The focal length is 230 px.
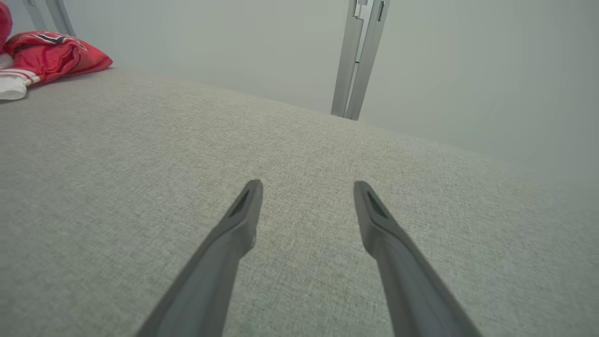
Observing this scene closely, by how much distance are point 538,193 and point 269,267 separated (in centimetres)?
26.5

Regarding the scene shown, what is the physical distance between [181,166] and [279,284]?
12.6 centimetres

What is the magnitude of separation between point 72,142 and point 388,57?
0.56 m

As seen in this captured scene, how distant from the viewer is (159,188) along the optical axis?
0.17 metres

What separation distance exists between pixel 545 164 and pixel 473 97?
23.7cm

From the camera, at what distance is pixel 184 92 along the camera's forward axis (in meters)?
0.33

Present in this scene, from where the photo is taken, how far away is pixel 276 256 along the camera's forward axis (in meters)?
0.13

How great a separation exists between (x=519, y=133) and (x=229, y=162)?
0.62 m

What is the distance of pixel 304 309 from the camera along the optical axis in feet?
0.37

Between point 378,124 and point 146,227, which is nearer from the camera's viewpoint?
point 146,227

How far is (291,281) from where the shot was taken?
123mm

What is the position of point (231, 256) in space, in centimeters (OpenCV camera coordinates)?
(-2.2, 2.9, 7.5)

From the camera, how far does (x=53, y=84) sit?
0.32 metres

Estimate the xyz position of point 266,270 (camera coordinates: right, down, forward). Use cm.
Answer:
(-1.8, 5.7, 12.6)

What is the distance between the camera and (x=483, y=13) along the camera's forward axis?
1.334 feet

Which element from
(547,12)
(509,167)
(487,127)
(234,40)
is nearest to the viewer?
(509,167)

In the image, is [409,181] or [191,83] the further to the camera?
[191,83]

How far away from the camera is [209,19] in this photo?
1.956ft

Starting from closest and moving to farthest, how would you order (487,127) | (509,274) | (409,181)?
(509,274)
(409,181)
(487,127)

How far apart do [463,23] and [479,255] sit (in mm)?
477

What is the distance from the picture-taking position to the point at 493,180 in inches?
8.70

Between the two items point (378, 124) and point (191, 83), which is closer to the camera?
point (191, 83)

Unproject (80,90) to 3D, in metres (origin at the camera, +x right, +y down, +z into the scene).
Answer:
(-0.300, -0.107, 0.303)
